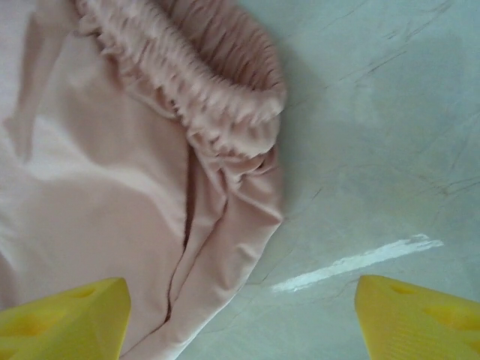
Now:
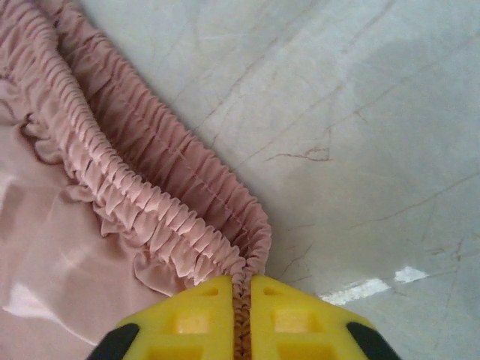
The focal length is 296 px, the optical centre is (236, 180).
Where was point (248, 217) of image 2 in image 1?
[239, 32]
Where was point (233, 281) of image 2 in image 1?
moved
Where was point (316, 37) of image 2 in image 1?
out of view
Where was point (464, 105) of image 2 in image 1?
out of view
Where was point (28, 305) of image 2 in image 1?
[46, 142]
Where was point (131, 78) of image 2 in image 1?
out of view
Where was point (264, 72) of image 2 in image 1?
out of view
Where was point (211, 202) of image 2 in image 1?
[208, 23]
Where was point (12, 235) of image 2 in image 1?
[33, 82]
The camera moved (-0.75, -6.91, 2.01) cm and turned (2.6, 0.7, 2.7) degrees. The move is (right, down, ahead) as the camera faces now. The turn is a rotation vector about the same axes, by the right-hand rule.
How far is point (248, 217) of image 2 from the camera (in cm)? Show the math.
Match in image 1: (239, 32)
Lens distortion: small
Corrected for the turn = (239, 32) rotated by (-2.6, -0.7, -2.7) degrees = (229, 49)
Shift in y = 49 − 217 = -168 px
Pixels from centre = 49 − 180 = -131 px
Depth = (focal length × move down − pixels from centre × move ahead) ÷ shift = (296 × (-6.91) − (-131) × 2.01) ÷ (-168) = (-2045.36 − (-263.31)) ÷ (-168) = -1782.05 ÷ (-168) = 10.6 cm
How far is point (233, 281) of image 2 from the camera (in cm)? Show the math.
Match in image 1: it moved, so can't triangulate
Depth ≈ 8.5 cm
